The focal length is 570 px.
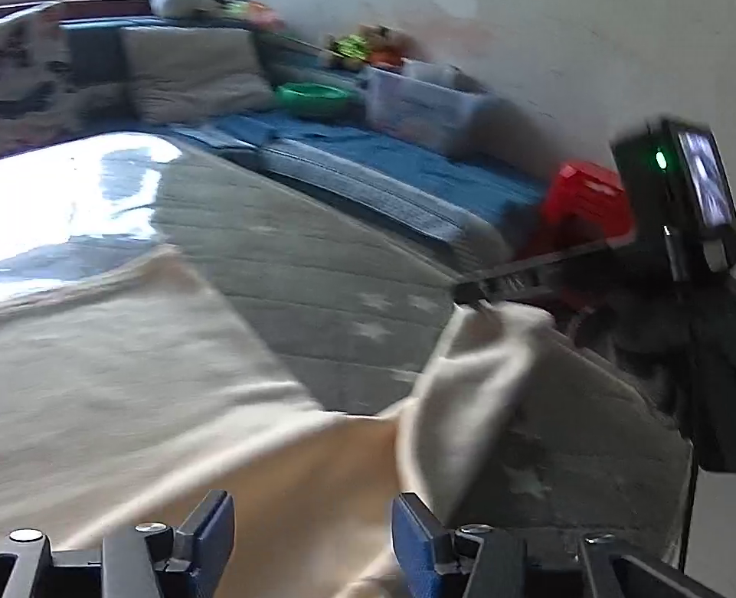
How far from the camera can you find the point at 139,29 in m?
1.864

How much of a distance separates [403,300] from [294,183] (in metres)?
1.406

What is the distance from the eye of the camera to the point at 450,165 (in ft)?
6.130

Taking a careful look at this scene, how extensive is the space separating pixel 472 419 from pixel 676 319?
0.114 meters

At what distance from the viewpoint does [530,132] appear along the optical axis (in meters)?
2.017

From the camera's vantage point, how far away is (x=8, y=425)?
0.732 ft

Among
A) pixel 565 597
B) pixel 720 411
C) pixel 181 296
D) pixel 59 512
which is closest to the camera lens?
pixel 565 597

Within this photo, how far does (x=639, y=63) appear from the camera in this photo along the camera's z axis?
169.6cm

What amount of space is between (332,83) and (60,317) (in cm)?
211.9

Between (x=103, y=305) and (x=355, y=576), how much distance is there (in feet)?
0.730

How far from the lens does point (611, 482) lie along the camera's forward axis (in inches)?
11.23

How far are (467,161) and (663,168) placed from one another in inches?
71.05

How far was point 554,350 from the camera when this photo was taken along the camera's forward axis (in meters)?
0.381

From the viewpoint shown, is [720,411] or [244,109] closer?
[720,411]

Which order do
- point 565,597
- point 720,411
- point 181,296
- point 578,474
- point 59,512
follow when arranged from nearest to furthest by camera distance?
1. point 565,597
2. point 59,512
3. point 720,411
4. point 578,474
5. point 181,296

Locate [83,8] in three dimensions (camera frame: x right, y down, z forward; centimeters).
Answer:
(-118.6, -131.4, 202.4)

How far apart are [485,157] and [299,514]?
200.9 cm

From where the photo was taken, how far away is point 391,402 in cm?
30.8

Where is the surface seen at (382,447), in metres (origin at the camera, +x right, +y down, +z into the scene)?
(0.007, 0.067, 0.251)

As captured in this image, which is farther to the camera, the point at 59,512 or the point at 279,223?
the point at 279,223

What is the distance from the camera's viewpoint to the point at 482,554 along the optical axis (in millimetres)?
87

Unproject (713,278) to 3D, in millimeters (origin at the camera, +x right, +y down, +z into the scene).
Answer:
(172, -15, 246)

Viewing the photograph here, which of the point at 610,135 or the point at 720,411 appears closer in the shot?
the point at 720,411
